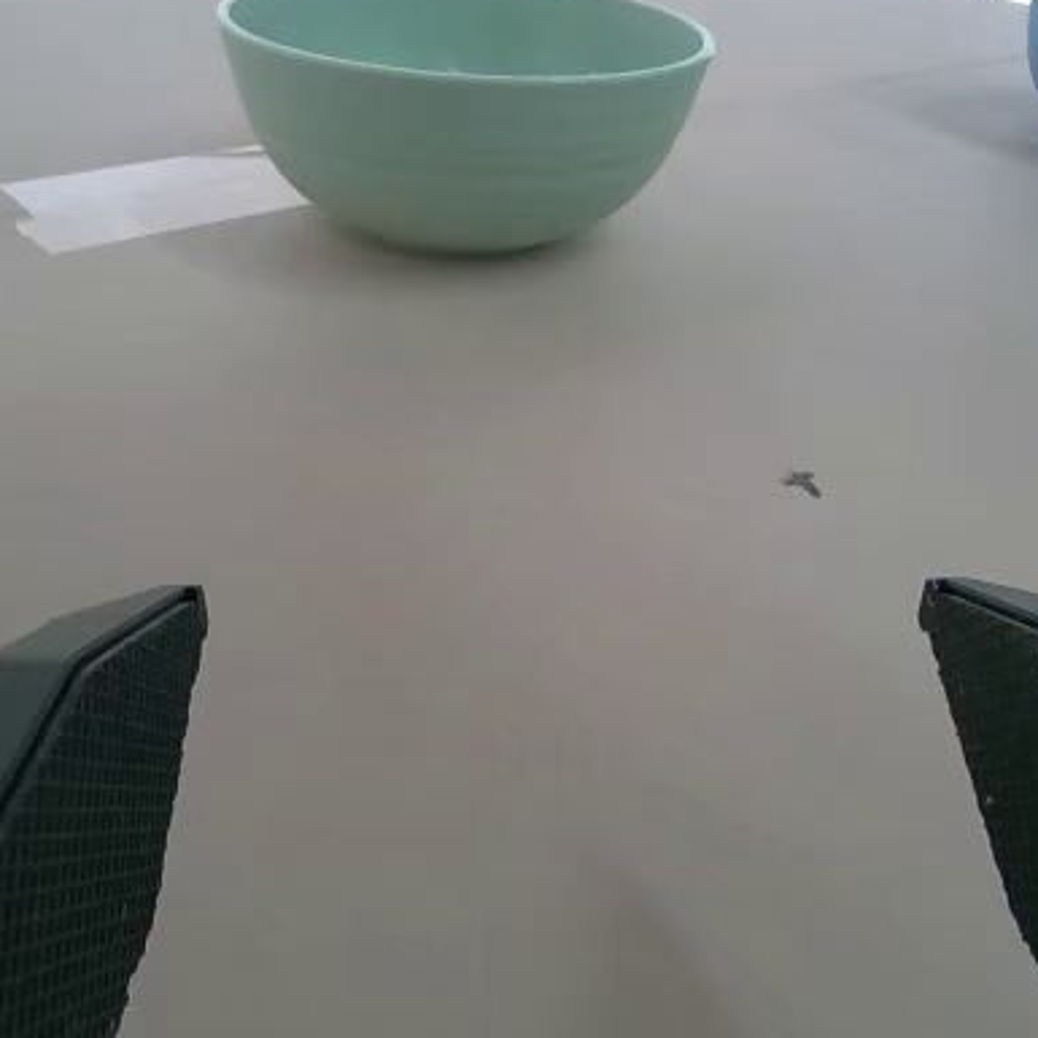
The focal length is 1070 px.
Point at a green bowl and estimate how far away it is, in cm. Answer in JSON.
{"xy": [465, 103], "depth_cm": 24.8}
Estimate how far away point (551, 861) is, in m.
0.14
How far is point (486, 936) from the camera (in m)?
0.13
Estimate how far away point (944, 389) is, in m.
0.26
